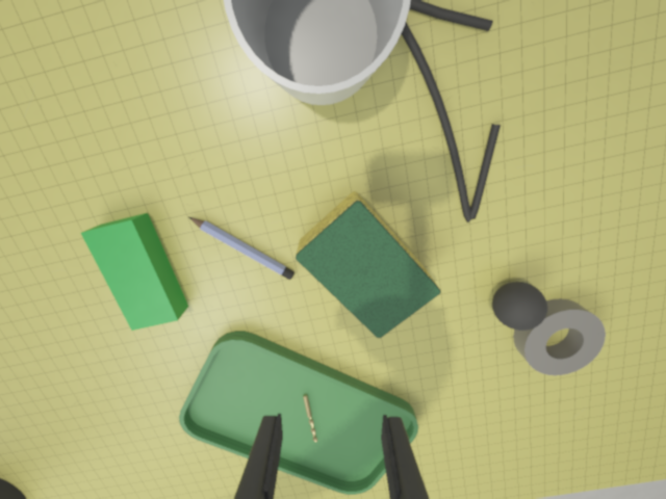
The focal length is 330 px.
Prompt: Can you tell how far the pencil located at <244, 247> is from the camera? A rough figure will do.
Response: ~0.27 m

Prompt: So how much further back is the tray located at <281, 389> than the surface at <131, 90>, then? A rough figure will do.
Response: ~0.09 m

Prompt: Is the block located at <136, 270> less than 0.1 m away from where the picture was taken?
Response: No

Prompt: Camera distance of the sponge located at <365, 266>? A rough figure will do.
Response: ~0.24 m

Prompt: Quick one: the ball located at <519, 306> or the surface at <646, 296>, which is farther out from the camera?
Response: The surface at <646, 296>

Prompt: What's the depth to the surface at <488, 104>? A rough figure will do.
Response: ~0.24 m

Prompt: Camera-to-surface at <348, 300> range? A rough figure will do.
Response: ~0.25 m

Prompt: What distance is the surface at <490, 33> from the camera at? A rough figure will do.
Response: ~0.23 m

